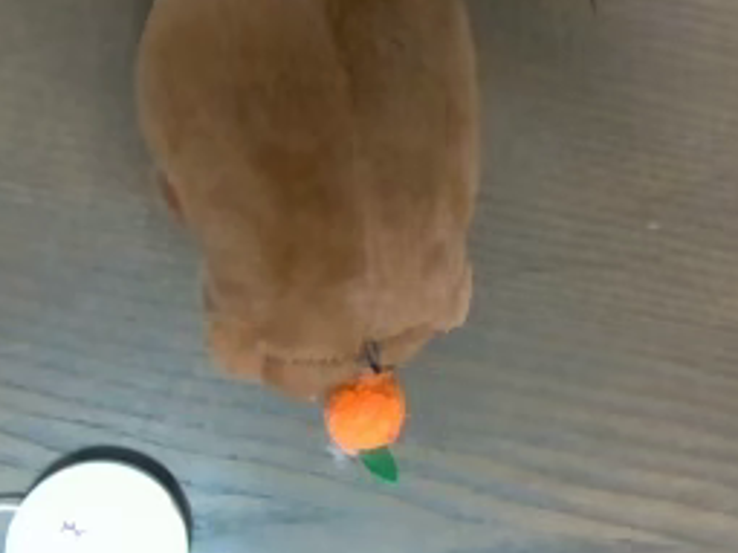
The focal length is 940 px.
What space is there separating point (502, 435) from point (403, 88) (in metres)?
0.130

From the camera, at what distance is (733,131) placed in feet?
0.982

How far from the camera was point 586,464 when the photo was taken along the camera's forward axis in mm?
293

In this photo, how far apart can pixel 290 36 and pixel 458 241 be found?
0.201 feet

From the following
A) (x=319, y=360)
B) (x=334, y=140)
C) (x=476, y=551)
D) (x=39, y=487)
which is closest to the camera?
(x=334, y=140)

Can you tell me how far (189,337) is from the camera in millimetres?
278

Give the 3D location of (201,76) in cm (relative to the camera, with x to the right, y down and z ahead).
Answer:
(-3.7, -4.4, 20.6)

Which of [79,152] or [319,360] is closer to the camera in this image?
[319,360]

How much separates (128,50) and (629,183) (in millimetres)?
157

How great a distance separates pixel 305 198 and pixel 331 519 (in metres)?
0.121

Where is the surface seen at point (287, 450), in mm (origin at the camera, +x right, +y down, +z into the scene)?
(-24, 52, 282)

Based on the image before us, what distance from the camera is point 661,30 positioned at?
296 mm

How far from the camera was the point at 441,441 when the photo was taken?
287 millimetres

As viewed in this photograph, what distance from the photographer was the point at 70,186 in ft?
0.898

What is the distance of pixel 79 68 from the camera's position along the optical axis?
27.4cm

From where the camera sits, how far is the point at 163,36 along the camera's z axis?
216 mm

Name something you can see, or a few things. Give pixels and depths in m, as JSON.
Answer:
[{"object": "brown plush toy", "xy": [311, 157], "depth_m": 0.199}, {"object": "small orange tuft", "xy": [363, 415], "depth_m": 0.235}, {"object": "stick", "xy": [94, 548], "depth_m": 0.266}]

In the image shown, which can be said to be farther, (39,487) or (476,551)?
(476,551)
